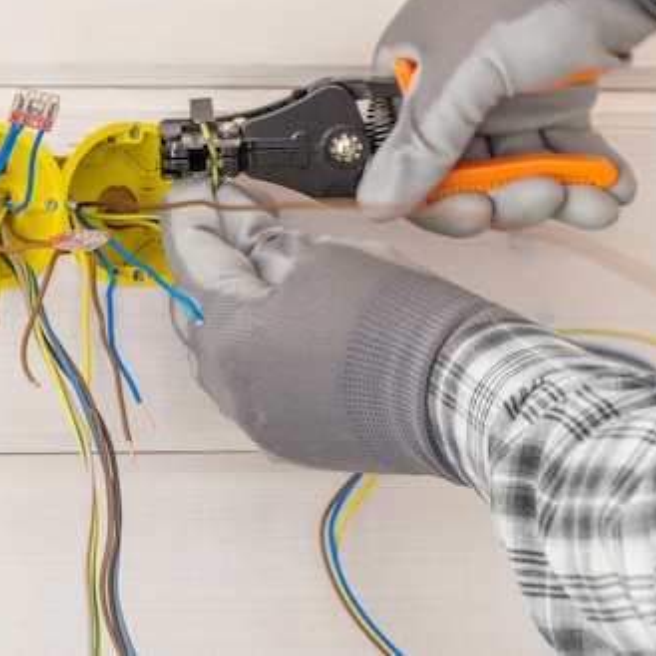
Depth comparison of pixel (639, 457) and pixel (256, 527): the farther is pixel (256, 527).
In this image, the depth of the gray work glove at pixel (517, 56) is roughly 28.6 in.
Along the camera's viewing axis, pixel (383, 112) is 29.7 in out.
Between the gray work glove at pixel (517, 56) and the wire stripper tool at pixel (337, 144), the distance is 3.1 in.
